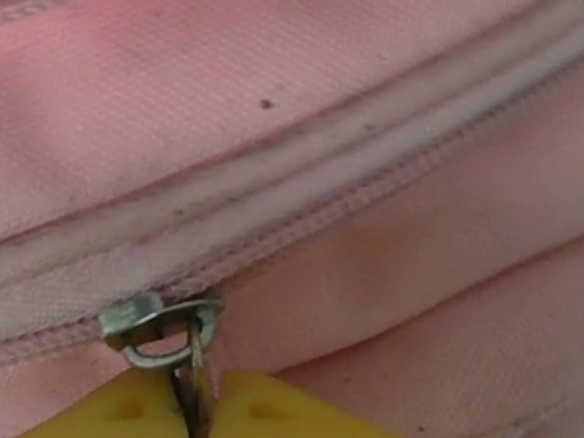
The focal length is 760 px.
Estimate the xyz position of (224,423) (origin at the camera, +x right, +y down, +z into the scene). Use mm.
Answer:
(-7, 20, 78)

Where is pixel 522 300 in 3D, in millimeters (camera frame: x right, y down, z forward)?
(35, 12, 125)

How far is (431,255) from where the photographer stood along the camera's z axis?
0.383 feet

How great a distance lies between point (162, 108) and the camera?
8.8 cm

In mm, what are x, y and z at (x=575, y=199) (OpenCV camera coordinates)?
(42, -3, 122)

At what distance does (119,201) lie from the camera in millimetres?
88

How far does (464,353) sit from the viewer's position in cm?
12.3

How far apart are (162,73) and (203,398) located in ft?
0.122

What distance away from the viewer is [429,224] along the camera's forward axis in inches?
4.54

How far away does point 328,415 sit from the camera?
8.2 centimetres

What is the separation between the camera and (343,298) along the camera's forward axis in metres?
0.114

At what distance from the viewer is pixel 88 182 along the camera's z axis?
0.086 m

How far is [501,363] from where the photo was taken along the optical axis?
0.405 feet
